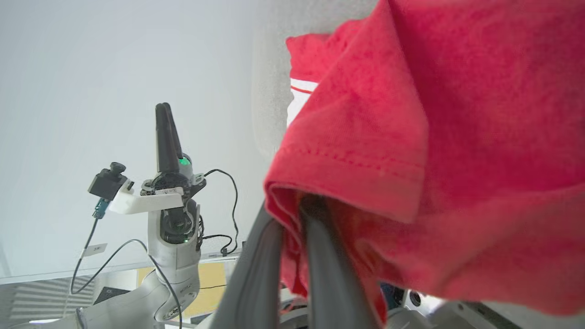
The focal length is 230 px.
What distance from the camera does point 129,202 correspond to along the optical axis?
268mm

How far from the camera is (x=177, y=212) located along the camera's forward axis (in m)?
0.32

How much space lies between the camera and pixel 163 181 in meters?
0.28
